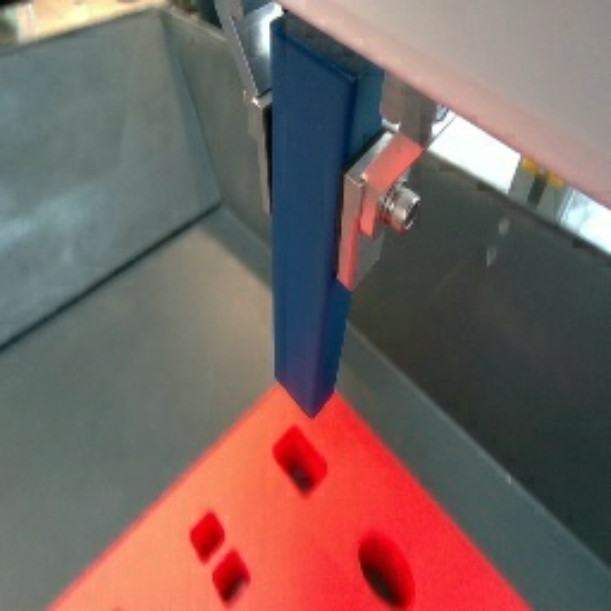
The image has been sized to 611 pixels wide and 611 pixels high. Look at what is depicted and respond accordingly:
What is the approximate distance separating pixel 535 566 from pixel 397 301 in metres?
0.182

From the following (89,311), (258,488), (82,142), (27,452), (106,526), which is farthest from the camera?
(82,142)

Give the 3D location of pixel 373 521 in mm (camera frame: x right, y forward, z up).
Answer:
(48, 236, -103)

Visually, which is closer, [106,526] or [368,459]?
[368,459]

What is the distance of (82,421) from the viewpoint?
12.81 inches

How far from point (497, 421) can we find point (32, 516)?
0.370 m

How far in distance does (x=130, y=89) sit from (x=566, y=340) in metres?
0.487

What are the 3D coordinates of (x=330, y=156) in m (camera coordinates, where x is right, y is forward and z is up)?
(0.010, 0.117, 0.035)

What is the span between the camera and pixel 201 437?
0.319 meters

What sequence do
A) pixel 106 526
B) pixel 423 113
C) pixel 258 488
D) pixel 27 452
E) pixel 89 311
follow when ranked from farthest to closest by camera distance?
pixel 89 311
pixel 27 452
pixel 106 526
pixel 258 488
pixel 423 113

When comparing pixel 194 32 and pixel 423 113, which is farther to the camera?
pixel 194 32

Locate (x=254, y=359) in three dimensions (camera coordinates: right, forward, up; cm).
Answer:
(-4.3, 36.3, -3.9)

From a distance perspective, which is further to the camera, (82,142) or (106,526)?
(82,142)

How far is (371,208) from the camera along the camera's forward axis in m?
0.117

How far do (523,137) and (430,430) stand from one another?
0.290m

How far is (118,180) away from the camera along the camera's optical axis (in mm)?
435

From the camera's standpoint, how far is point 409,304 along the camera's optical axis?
0.334 metres

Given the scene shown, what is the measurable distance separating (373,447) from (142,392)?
0.213 meters

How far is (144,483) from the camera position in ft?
0.976

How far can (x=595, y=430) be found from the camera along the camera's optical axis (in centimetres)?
25.5

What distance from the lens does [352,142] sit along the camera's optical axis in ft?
0.371

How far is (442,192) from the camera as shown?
0.957 feet
